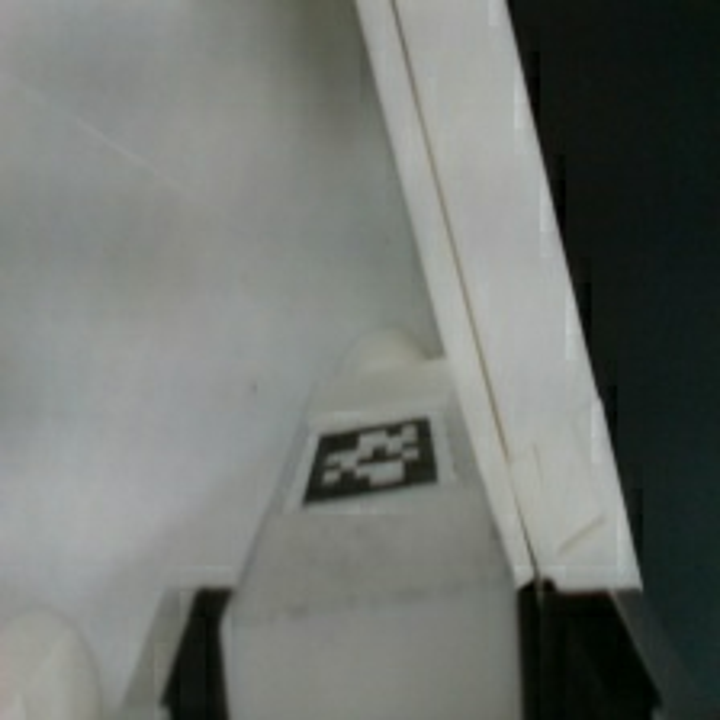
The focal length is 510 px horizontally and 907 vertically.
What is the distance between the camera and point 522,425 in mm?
114

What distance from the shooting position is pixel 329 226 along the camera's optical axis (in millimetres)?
137

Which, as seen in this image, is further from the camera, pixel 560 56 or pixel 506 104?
pixel 560 56

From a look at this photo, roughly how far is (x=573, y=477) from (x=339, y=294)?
6.4 cm

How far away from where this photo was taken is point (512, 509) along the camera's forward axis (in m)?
0.117

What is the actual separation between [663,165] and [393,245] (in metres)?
0.071

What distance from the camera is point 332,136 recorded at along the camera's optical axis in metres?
0.134

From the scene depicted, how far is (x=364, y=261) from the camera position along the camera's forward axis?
13.8 cm

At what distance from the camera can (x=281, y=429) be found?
14.4 cm

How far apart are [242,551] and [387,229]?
0.221 feet

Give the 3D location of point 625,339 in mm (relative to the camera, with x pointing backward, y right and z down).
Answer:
(-139, 71, -2)

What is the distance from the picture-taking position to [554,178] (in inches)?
5.30

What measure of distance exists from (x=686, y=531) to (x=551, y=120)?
0.077 meters

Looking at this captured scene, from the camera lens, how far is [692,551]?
0.145 meters

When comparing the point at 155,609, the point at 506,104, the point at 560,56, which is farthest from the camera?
the point at 155,609

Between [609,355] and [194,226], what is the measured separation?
0.377ft

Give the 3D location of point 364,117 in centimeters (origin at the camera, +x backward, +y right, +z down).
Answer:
(-13.3, 0.0, -3.5)

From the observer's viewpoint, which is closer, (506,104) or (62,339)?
(506,104)

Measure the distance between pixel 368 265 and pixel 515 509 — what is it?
5.2 cm

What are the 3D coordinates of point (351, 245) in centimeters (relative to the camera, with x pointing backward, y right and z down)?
(-13.7, -0.4, -1.7)

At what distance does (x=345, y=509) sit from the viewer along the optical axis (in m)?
0.068

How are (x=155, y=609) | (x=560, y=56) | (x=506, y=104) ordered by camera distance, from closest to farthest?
(x=506, y=104)
(x=560, y=56)
(x=155, y=609)
